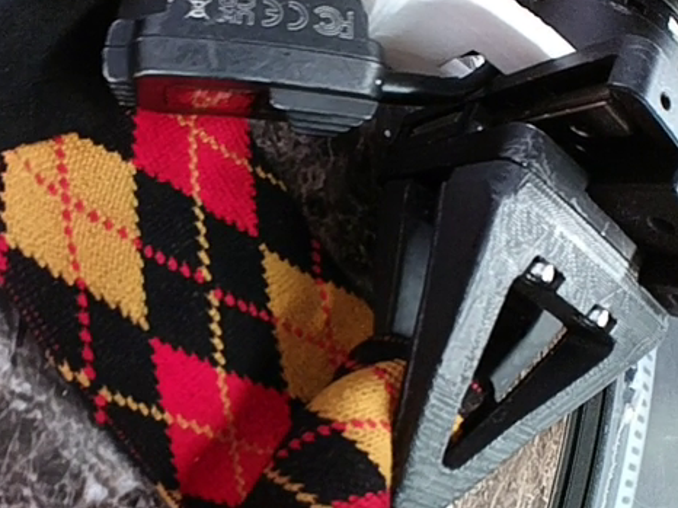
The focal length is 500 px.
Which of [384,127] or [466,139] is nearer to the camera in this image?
[466,139]

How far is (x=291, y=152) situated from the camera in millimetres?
140

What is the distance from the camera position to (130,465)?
99 mm

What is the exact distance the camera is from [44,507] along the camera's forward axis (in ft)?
0.279

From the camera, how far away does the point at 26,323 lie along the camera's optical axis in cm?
8.9

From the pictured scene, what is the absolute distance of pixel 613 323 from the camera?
105 millimetres

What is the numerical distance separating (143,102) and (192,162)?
0.071 ft

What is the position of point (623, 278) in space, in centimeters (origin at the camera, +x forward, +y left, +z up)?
(10.1, -6.5, -0.5)

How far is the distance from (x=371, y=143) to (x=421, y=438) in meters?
0.096

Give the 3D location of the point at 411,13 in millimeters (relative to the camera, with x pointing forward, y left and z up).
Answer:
(99, -16, 52)

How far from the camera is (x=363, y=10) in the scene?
90 mm

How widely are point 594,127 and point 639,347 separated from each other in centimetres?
5.7

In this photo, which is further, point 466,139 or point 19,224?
point 466,139

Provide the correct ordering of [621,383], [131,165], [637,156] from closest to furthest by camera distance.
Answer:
[637,156] < [131,165] < [621,383]

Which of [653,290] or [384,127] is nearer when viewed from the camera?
[653,290]

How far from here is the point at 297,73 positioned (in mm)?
87

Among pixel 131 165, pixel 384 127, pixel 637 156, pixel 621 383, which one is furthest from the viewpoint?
pixel 621 383

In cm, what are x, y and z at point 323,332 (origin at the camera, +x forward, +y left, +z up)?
(13.2, 0.4, -2.1)

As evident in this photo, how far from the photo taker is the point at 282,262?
128 mm

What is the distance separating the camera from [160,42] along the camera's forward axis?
0.080 metres

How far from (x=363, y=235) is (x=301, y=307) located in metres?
0.034

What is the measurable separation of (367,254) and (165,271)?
64 mm
